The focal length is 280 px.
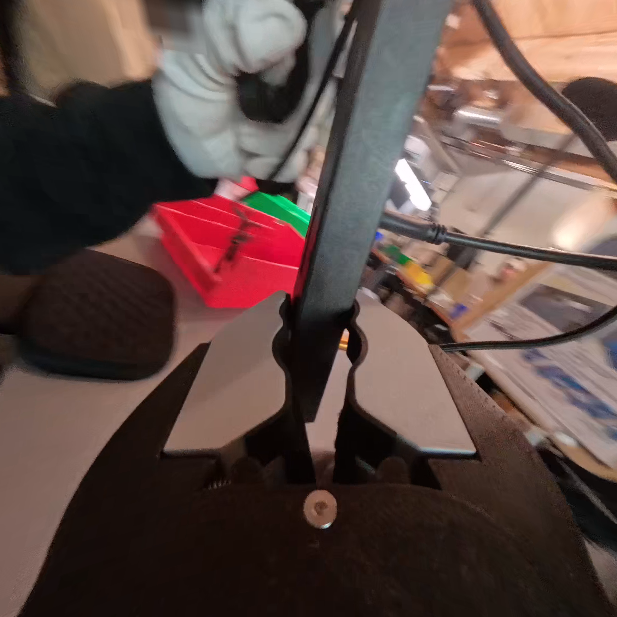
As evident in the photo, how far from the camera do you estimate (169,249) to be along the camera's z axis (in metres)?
0.48

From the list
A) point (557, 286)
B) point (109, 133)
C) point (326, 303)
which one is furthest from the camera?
point (557, 286)

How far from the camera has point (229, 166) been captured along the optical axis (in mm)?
204

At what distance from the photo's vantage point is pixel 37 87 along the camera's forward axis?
71.8 cm

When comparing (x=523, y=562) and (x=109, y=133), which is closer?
(x=523, y=562)

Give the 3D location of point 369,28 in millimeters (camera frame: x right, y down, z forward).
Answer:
(17, -76, 77)

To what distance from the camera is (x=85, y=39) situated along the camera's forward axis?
73.1cm

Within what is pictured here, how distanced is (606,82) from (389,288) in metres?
1.82

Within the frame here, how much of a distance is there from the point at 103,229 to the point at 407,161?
822 millimetres

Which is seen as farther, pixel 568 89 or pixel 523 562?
pixel 568 89

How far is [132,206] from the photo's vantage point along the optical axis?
0.23m

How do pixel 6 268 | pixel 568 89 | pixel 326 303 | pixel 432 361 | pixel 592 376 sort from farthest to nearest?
pixel 568 89
pixel 592 376
pixel 6 268
pixel 326 303
pixel 432 361

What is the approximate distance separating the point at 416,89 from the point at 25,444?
29.0 cm

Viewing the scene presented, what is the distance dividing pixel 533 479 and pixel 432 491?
0.078 feet

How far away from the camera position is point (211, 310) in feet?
1.40

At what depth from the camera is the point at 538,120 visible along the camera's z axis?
3.04 meters

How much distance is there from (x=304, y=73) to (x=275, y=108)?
2.2cm

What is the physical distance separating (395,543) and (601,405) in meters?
0.55

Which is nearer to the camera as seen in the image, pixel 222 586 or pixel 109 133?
pixel 222 586

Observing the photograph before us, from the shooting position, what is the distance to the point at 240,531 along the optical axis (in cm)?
4.7

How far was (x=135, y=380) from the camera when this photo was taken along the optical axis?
274 millimetres

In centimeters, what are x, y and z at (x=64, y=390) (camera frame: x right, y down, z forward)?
(-19.2, 6.5, 23.5)

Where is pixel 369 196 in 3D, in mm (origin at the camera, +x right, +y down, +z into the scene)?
(21, -37, 94)
